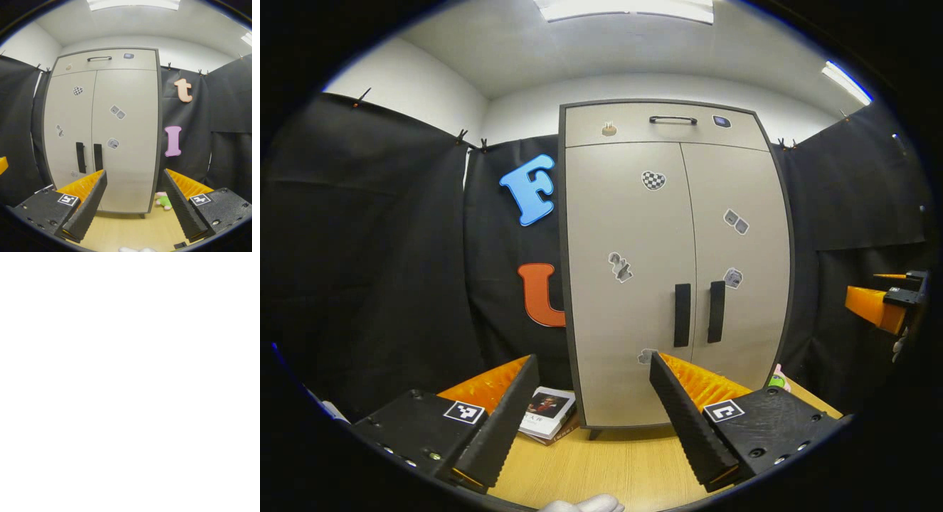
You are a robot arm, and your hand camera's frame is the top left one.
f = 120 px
Of point (162, 142) and point (160, 123), which lies nearer to the camera?
=> point (160, 123)
Of point (217, 150) and the shoe cabinet at (104, 133), which lies nearer to the camera?
=> shoe cabinet at (104, 133)
Depth of point (137, 100) from the viewer (inches)? A rough figure will do. Leave out the unit.
=> 16
